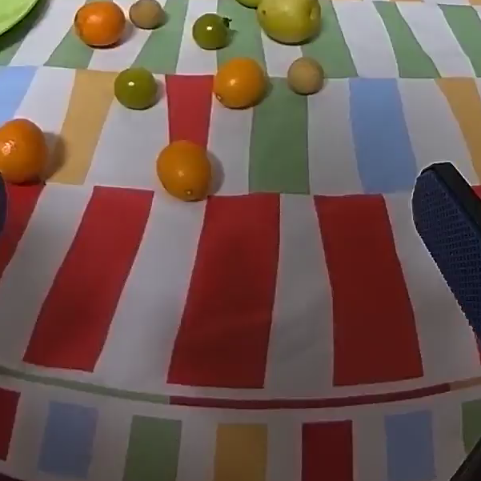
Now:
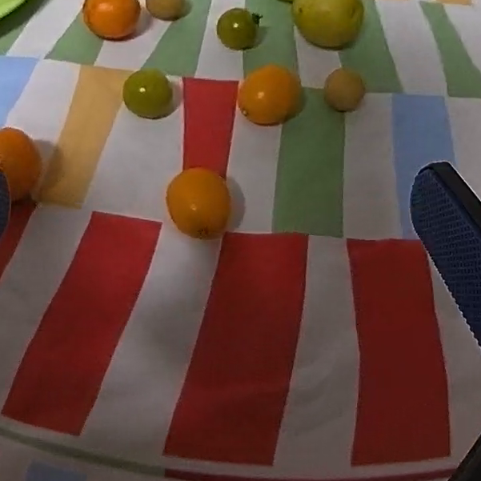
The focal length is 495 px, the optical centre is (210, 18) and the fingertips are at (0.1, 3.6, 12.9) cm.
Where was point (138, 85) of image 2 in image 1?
[128, 80]
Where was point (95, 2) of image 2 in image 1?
[85, 15]
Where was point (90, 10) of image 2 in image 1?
[80, 22]
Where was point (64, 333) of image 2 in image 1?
[75, 287]
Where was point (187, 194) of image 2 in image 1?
[174, 162]
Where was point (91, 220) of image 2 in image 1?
[93, 192]
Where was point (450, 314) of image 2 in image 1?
[410, 254]
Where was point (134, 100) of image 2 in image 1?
[124, 93]
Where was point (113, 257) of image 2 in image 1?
[114, 221]
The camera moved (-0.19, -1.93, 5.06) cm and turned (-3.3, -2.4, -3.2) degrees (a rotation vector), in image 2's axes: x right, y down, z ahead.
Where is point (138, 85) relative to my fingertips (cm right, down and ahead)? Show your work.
Same point in image 1: (128, 80)
Lens distortion: small
With the camera's turn undone = (128, 80) rotated by (3.3, 2.4, 3.2) degrees = (147, 47)
Shift in y = 47 - 85 = -38 px
Pixels from centre = 47 - 18 = 29 px
Depth = (focal length · move down - pixels from centre · move ahead) / shift = (495 · (-1.93) - 29 · 5.06) / (-38) = (-955.35 - 146.74) / (-38) = -1102.09 / (-38) = 29.0 cm
Right of the camera = (x - centre x) · depth / focal length = (138 - 210) · 29.0 / 495 = -4.2 cm
Down from the camera = (y - centre y) · depth / focal length = (85 - 18) · 29.0 / 495 = 3.9 cm
From the fingertips = (right, down, depth) - fingertips = (-4.2, 3.9, 29.0) - (0.1, 3.6, 12.9) = (-4.3, 0.3, 16.1) cm
Between the fingers? no
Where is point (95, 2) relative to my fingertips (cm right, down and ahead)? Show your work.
Same point in image 1: (85, 15)
Lens distortion: small
With the camera's turn undone = (85, 15) rotated by (3.3, 2.4, 3.2) degrees = (108, -20)
Shift in y = -20 - 2 = -22 px
Pixels from centre = -20 - 18 = -38 px
Depth = (focal length · move down - pixels from centre · move ahead) / shift = (495 · (-1.93) - (-38) · 5.06) / (-22) = (-955.35 - (-192.28)) / (-22) = -763.07 / (-22) = 34.7 cm
Right of the camera = (x - centre x) · depth / focal length = (95 - 210) · 34.7 / 495 = -8.1 cm
Down from the camera = (y - centre y) · depth / focal length = (2 - 18) · 34.7 / 495 = -1.1 cm
From the fingertips = (right, down, depth) - fingertips = (-8.1, -1.1, 34.7) - (0.1, 3.6, 12.9) = (-8.2, -4.7, 21.8) cm
Between the fingers? no
